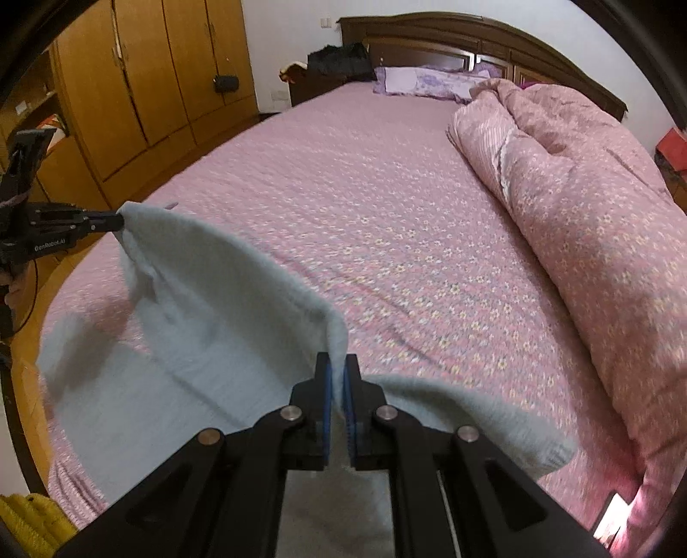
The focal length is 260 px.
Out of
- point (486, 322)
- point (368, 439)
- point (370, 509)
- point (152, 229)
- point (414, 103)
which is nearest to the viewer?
point (368, 439)

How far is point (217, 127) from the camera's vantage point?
1612 millimetres

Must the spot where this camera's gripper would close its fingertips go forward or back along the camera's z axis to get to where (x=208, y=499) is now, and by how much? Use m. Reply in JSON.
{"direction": "back", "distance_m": 0.085}

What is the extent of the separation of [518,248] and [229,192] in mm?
493

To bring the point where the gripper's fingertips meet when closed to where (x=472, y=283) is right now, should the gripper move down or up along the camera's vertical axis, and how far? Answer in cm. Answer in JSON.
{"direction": "up", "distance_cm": 4.6}

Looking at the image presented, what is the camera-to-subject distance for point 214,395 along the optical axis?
205 mm

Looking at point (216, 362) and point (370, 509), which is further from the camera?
point (216, 362)

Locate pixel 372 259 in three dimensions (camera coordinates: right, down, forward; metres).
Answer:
(0.047, -0.037, 0.304)

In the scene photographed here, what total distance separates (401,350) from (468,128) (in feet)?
1.952

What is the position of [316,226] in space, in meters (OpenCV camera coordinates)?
(-0.022, -0.087, 0.347)

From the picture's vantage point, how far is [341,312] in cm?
26.3

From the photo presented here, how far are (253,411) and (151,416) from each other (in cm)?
12.0

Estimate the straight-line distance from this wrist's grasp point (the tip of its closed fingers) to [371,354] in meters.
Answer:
0.112

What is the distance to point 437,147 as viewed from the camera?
0.531 meters

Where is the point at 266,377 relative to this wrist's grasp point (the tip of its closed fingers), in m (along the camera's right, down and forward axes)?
(-0.056, 0.035, 0.076)

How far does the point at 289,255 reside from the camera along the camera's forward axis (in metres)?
0.314

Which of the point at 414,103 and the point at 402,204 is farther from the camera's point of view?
the point at 414,103

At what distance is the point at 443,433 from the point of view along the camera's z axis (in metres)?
0.069

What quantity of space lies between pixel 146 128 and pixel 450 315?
1858 mm

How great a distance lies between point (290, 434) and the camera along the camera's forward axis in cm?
7.1

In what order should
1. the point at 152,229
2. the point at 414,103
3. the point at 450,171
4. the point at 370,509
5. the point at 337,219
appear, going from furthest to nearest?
the point at 414,103
the point at 450,171
the point at 337,219
the point at 152,229
the point at 370,509

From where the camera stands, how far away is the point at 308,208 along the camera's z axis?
376 millimetres

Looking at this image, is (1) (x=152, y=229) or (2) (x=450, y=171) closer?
(1) (x=152, y=229)

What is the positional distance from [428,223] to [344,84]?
1.400 m

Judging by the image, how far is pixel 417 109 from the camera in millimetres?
790

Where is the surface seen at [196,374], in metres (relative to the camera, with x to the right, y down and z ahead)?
(-0.131, 0.079, 0.217)

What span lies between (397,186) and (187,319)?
371mm
